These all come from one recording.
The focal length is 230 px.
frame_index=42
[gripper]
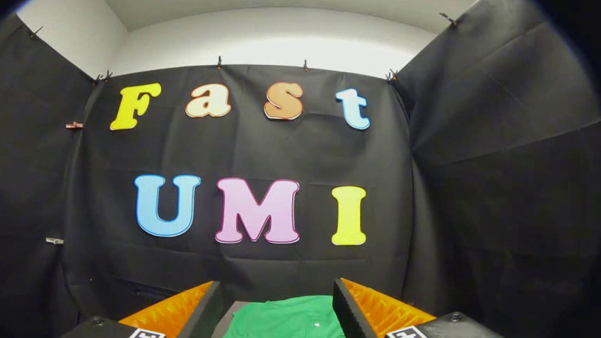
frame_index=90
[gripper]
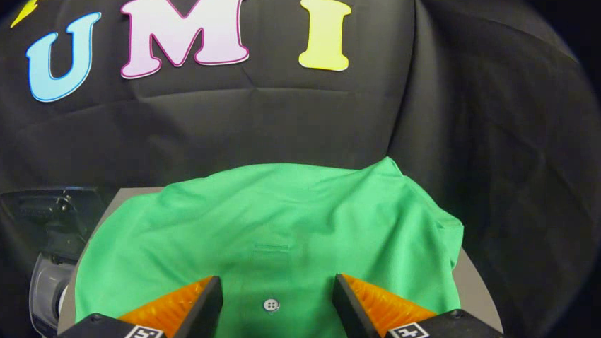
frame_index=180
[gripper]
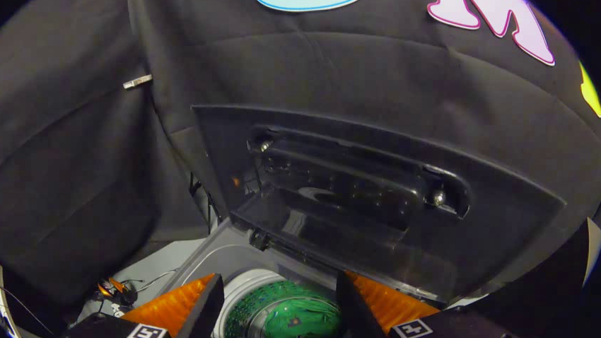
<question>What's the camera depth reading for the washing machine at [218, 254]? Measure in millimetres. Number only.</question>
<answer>299</answer>
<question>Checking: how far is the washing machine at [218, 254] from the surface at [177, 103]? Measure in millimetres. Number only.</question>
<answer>660</answer>
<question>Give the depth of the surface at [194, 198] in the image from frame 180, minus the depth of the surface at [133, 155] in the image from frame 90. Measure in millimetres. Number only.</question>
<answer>477</answer>
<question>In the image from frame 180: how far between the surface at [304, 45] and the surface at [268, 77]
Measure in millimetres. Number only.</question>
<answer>140</answer>
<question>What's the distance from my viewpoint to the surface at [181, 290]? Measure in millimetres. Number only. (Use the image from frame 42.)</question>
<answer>746</answer>
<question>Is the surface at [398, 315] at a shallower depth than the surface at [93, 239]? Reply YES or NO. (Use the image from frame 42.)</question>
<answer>YES</answer>
